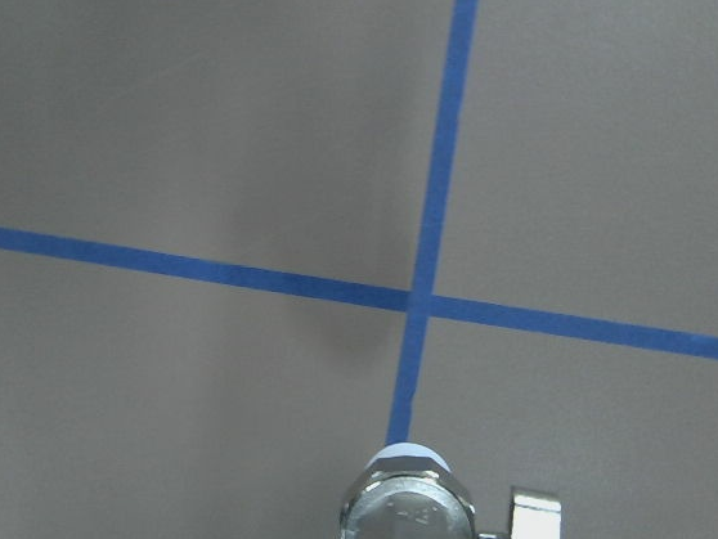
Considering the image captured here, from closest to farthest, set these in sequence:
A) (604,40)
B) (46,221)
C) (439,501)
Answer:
(439,501) → (604,40) → (46,221)

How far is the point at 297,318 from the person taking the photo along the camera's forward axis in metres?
0.265

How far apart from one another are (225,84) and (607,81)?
0.520 feet

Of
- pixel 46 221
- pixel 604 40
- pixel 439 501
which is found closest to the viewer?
pixel 439 501

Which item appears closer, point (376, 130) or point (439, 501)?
point (439, 501)

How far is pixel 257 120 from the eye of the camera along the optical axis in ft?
0.840

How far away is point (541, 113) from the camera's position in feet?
0.809

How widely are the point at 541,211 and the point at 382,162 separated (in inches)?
2.75

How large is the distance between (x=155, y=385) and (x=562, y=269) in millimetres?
189

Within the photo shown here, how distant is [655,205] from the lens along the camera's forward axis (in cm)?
24.7

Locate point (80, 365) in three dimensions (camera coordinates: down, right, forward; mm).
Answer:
(44, -128, 275)

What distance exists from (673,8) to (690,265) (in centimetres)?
10.4

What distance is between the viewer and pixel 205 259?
0.265 meters

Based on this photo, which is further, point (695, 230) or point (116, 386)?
point (116, 386)

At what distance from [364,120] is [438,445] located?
14.6 centimetres

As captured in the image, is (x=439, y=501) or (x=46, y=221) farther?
(x=46, y=221)

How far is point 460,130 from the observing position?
0.820ft

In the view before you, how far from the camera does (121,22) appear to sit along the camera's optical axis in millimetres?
256

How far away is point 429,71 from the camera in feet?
0.814

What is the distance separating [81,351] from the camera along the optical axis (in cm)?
27.5

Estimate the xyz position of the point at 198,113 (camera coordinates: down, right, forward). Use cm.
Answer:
(-6.7, -6.9, 25.8)

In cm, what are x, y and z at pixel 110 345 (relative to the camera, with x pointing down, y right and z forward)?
(3.5, -11.4, 27.3)

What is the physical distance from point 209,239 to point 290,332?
0.054 meters
